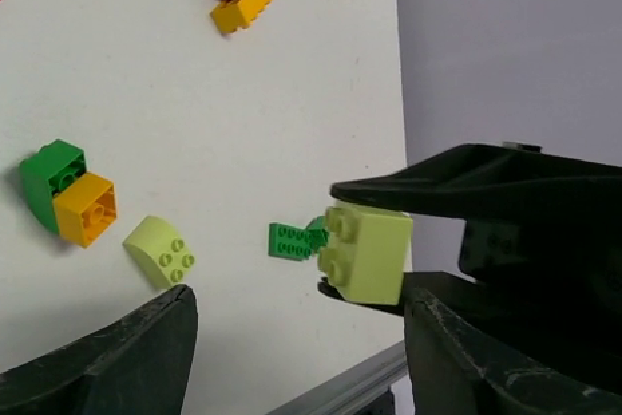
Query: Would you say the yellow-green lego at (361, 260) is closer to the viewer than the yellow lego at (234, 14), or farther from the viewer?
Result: closer
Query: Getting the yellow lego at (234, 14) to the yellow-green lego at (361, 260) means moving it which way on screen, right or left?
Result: right
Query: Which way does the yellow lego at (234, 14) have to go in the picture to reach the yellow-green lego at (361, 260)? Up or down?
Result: down
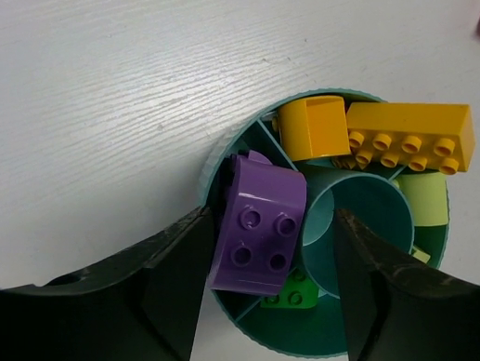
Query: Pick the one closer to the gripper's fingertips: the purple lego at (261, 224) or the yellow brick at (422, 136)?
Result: purple lego
